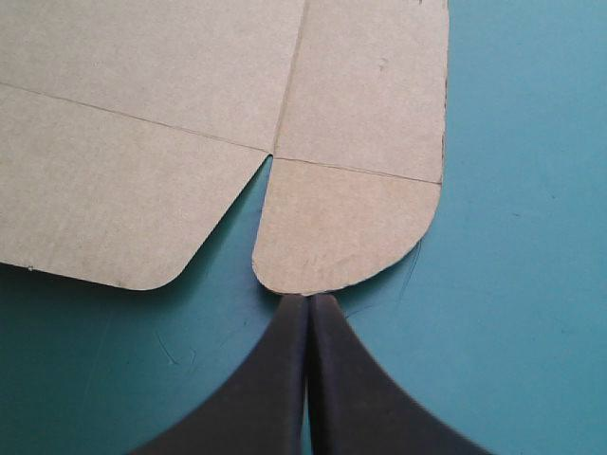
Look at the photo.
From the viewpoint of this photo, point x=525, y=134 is 286mm away.
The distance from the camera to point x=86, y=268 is 234mm.
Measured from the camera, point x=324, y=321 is 101mm away.
